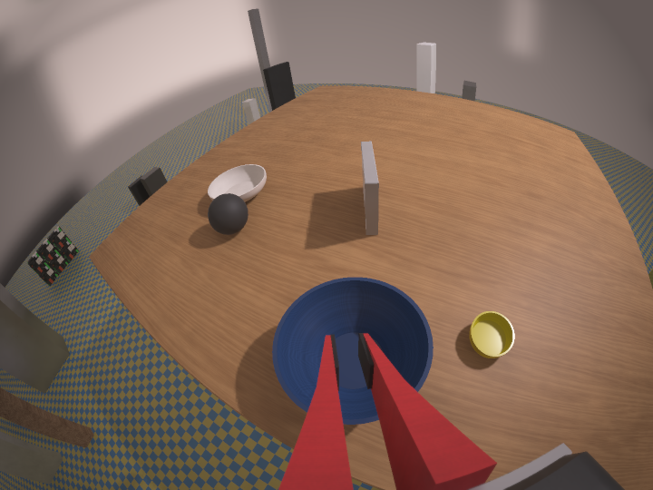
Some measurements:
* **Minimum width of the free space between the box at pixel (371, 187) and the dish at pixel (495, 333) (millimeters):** 180 mm
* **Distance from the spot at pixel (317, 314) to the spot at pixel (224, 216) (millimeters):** 211 mm
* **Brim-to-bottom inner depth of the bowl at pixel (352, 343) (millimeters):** 49 mm
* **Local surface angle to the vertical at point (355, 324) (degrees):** 41°
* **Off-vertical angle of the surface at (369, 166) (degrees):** 90°
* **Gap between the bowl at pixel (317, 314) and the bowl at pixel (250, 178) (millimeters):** 252 mm
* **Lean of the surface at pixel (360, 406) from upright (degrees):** 37°
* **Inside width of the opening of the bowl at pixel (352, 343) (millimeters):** 133 mm
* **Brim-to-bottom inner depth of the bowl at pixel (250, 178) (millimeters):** 28 mm
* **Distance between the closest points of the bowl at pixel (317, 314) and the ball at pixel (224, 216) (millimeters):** 188 mm
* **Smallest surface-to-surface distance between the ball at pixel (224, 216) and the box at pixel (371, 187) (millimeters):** 182 mm
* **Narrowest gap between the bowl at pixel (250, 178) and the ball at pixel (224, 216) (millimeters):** 10 mm
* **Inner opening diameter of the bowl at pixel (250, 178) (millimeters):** 114 mm
